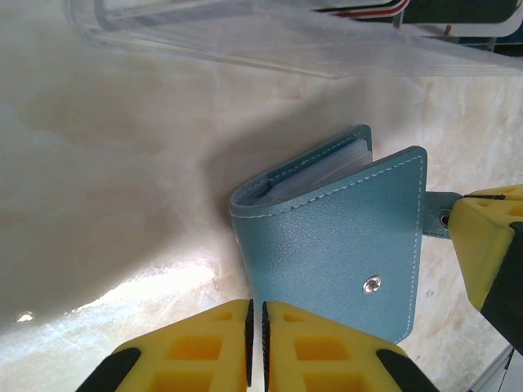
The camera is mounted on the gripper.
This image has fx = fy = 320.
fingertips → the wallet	37 mm
